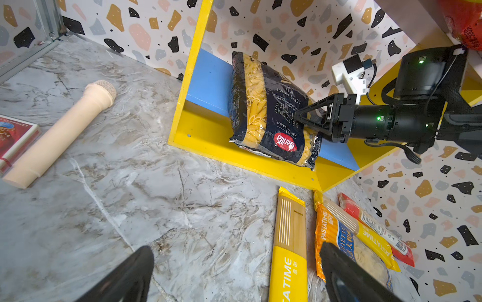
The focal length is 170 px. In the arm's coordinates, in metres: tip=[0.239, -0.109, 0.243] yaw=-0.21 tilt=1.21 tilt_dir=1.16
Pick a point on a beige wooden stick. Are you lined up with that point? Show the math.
Beige wooden stick: at (59, 136)
Going straight down, the gripper lands at: (164, 293)
Gap right in the image ≈ -0.218 m
Gap up in the image ≈ 0.189 m
Image right, in the arm's axes = (cos(yaw), sin(yaw)) = (cos(-0.21), sin(-0.21)) = (0.978, -0.208)
Image up, in the arm's axes = (-sin(yaw), cos(yaw)) = (0.208, 0.978)
Move = gap right · image right + gap up · image up = -0.218 · (0.978, -0.208) + 0.189 · (0.208, 0.978) = (-0.174, 0.230) m
New position = tip + move = (0.239, -0.109) + (-0.174, 0.230) = (0.065, 0.121) m
Distance to move = √((-0.174)² + 0.230²) = 0.288 m
Lined up (within 0.02 m)? 0.288 ≥ 0.02, so no
